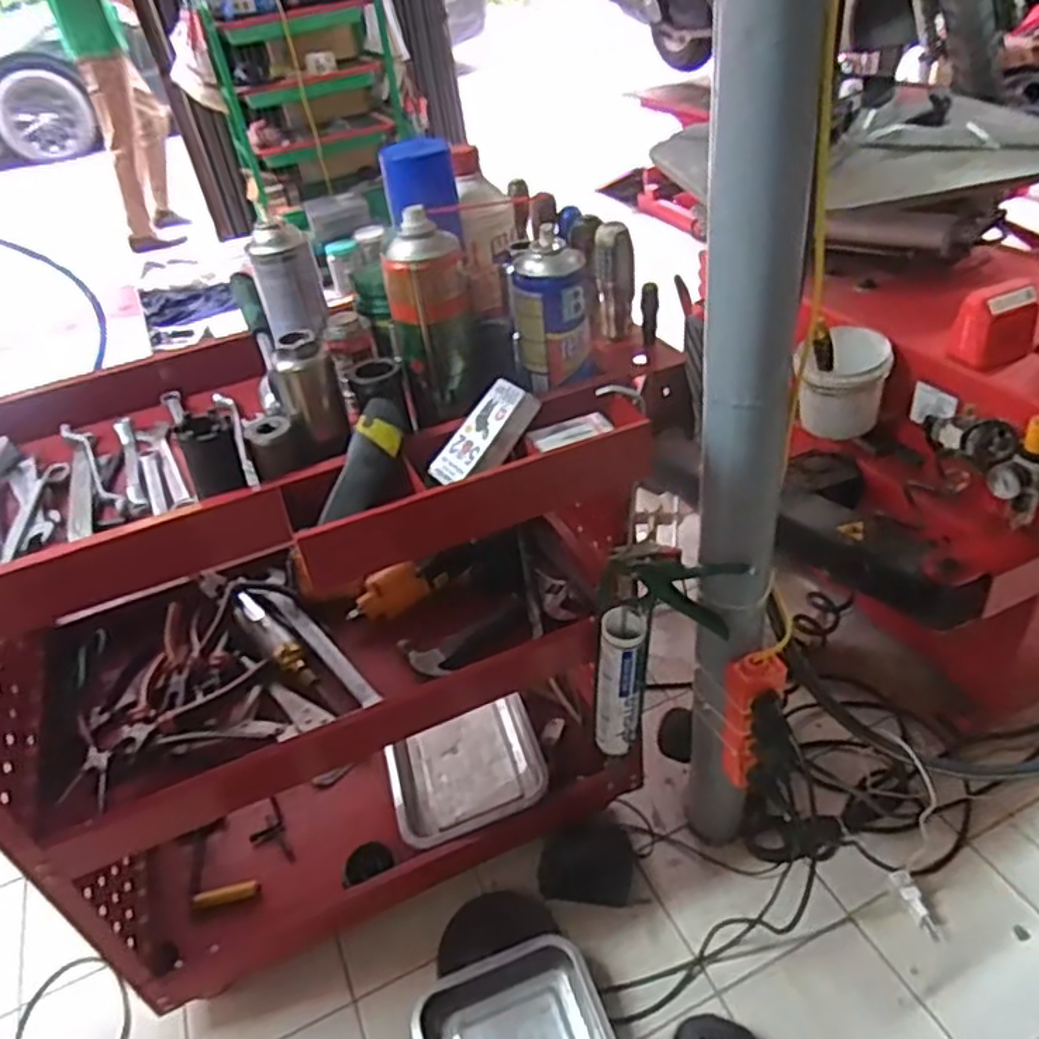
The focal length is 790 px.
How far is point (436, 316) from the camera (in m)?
0.637
